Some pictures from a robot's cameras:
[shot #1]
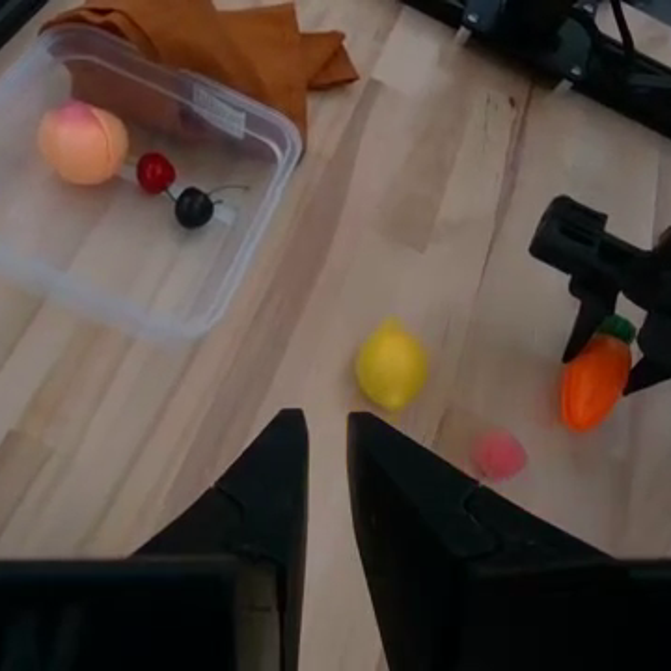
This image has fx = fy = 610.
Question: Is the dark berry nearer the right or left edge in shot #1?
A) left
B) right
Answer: A)

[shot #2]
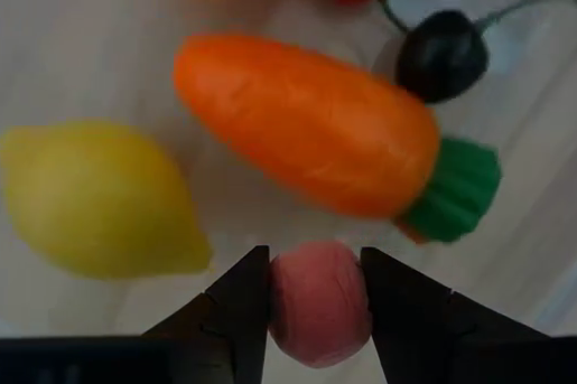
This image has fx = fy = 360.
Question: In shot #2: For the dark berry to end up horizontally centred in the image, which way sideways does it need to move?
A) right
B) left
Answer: B)

